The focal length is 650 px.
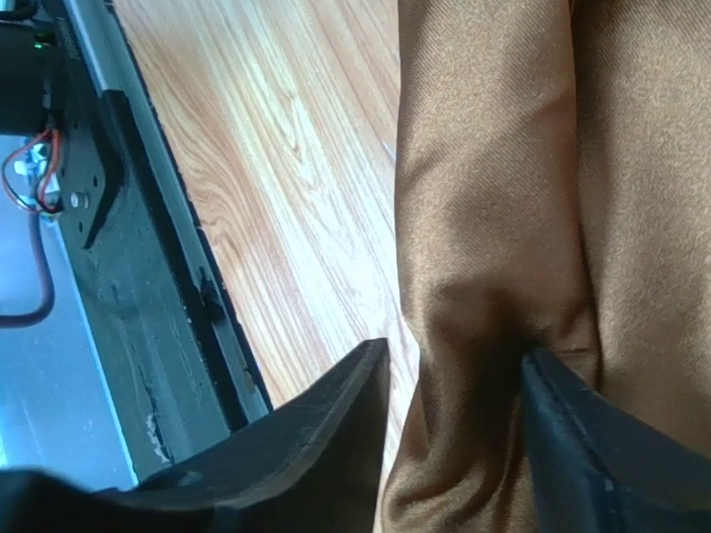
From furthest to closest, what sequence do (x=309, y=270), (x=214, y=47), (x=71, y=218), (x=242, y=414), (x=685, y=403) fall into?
(x=71, y=218) → (x=242, y=414) → (x=214, y=47) → (x=309, y=270) → (x=685, y=403)

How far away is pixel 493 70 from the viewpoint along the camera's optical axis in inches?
5.05

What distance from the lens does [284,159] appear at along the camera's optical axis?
24.0 centimetres

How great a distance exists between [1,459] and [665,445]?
2.447ft

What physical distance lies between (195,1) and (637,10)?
21.0 cm

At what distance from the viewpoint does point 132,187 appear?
356 mm

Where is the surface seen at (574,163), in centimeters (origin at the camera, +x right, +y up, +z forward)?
(4.7, 2.2, 13.5)

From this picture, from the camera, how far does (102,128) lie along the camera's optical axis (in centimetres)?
37.4

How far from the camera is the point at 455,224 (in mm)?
130

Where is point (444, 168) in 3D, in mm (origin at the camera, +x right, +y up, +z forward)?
(18, 20, 132)

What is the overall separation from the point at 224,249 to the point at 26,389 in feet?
1.257

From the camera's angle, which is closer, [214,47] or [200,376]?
[214,47]

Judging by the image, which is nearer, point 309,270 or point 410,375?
point 410,375

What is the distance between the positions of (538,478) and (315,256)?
12.7 centimetres

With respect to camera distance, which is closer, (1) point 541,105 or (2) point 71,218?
(1) point 541,105

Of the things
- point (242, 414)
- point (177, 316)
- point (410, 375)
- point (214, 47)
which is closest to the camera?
point (410, 375)

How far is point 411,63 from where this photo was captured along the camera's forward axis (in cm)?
14.0

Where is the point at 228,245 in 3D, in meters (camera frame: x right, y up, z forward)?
(-0.051, 0.009, 0.281)

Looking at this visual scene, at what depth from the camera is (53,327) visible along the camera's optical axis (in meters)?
0.500

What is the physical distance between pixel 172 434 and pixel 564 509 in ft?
0.917

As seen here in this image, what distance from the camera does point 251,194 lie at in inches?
10.31

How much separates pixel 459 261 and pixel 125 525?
0.095m

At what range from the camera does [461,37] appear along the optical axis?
131 mm
